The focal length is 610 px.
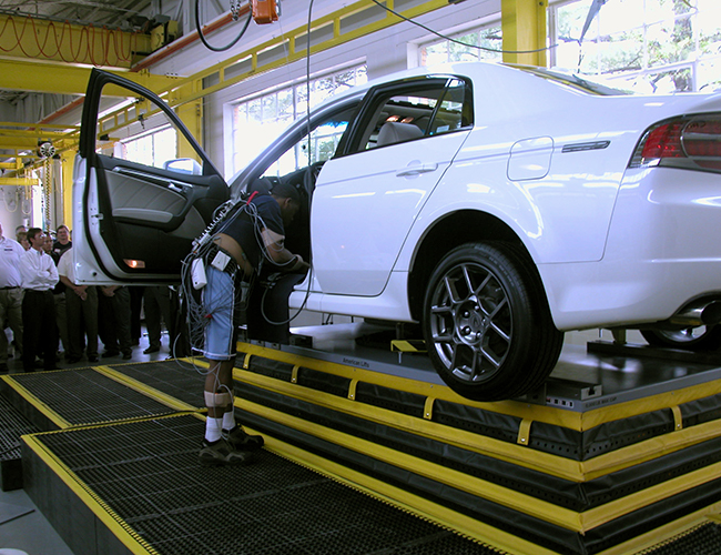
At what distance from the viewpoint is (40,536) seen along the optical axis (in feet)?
10.5

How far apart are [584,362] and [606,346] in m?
0.35

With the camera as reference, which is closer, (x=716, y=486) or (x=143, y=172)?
(x=716, y=486)

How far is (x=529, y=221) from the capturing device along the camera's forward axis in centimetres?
220

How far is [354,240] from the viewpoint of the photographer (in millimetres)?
2977

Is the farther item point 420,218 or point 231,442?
point 231,442

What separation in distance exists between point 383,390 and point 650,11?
4.90 meters

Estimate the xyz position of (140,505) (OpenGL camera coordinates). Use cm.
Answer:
(-99, -102, -276)

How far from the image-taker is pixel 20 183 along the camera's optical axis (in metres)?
20.4

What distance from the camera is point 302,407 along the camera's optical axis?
3.60 meters

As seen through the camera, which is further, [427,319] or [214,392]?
[214,392]

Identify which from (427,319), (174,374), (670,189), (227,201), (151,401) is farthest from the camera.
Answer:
(174,374)

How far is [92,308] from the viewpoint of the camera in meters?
8.34

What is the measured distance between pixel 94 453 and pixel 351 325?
6.70 feet

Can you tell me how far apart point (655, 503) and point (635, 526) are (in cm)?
17

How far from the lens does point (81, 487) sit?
2895 mm

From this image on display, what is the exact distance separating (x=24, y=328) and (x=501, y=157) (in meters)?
7.15

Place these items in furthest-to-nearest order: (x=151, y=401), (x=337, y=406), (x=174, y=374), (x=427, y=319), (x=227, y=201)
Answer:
(x=174, y=374)
(x=151, y=401)
(x=227, y=201)
(x=337, y=406)
(x=427, y=319)

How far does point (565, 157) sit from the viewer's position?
2129 millimetres

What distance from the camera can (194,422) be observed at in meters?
4.25

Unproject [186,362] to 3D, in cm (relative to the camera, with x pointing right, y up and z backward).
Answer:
(-183, -89, -648)

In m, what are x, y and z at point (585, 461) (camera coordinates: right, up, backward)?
(0.79, -0.64, -2.15)

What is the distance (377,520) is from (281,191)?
2.01m
